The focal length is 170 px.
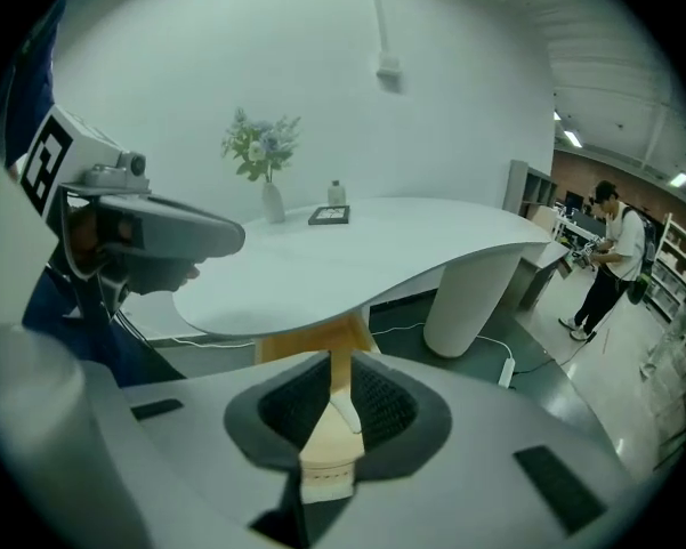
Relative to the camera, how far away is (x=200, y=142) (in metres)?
0.40

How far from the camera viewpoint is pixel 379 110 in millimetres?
511

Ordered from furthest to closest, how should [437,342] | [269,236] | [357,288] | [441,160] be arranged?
[437,342], [441,160], [269,236], [357,288]

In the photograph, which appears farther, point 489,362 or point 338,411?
point 489,362

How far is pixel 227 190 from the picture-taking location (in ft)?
1.71

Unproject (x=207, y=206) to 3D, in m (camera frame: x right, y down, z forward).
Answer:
(-0.516, -0.256, 0.525)

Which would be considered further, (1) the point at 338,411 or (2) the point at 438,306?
(2) the point at 438,306

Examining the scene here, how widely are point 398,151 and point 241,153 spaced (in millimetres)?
615

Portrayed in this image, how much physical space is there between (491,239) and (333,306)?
42.3cm

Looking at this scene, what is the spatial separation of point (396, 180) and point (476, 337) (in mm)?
1013

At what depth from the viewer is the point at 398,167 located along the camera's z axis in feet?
2.17

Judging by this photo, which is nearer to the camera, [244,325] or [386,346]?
[244,325]

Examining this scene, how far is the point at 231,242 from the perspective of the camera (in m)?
0.12

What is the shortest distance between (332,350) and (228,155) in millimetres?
561

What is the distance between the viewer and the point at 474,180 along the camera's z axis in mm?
776

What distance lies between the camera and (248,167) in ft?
1.13

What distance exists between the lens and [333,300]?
22.1 centimetres

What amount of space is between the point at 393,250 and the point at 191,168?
0.73 metres

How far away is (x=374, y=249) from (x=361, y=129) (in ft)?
1.82

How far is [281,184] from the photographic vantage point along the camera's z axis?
58.6 centimetres

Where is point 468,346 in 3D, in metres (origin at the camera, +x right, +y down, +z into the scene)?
(0.668, 0.388, 0.771)

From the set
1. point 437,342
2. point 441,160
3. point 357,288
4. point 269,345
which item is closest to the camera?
point 357,288

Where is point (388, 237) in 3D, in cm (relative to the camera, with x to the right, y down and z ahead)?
(10.1, -8.0, 36.8)
